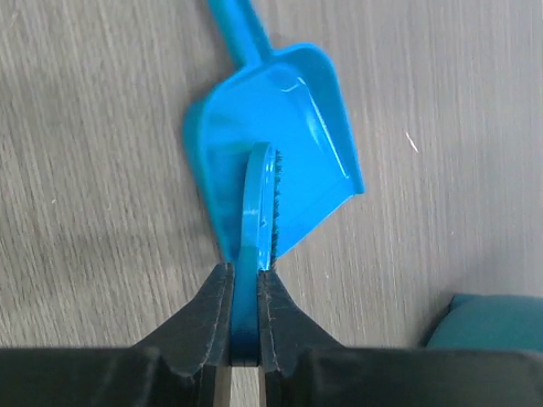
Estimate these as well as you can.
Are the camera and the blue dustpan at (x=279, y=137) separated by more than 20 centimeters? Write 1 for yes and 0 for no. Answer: 1
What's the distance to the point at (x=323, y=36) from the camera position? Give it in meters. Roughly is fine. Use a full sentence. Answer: The distance from the camera to the point at (x=323, y=36) is 0.29 meters.
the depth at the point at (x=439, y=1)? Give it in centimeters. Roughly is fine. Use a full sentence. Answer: The point at (x=439, y=1) sits 39 centimeters from the camera.
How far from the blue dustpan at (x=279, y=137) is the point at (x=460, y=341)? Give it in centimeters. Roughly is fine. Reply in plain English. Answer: Straight-line distance, the point at (x=460, y=341) to the blue dustpan at (x=279, y=137): 23 centimeters.
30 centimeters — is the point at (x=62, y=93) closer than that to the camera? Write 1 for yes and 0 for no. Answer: 1
